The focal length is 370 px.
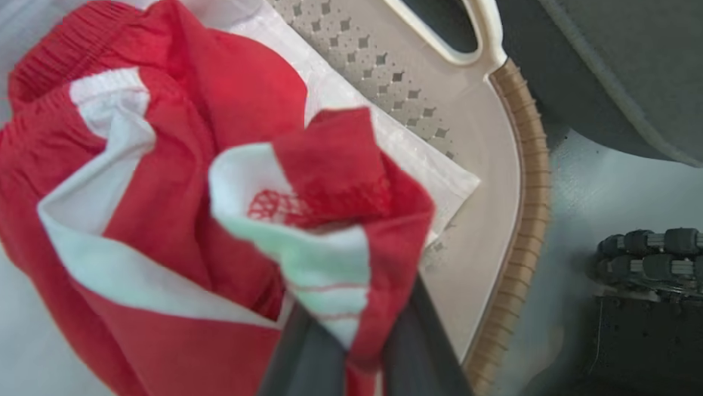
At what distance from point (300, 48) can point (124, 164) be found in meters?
0.128

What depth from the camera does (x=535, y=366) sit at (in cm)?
34.1

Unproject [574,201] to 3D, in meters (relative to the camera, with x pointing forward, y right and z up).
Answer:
(0.381, 0.235, -0.003)

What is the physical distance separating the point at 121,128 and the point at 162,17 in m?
0.058

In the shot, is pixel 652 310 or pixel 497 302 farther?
pixel 652 310

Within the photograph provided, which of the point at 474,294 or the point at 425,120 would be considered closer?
the point at 474,294

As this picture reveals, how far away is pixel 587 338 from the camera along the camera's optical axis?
0.365 meters

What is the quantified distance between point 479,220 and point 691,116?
0.174m

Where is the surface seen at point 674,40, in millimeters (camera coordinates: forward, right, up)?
(196, 183, 89)

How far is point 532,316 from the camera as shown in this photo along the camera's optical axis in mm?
347

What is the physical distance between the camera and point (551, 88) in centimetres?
29.2

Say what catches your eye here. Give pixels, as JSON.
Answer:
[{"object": "clothing", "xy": [322, 230]}]

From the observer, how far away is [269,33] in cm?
20.7

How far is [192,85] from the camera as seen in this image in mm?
141

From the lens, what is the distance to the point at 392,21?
169 mm

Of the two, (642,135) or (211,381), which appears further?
(642,135)

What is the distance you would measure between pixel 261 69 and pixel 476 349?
14.3 cm

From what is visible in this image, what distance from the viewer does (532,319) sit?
34.6 cm
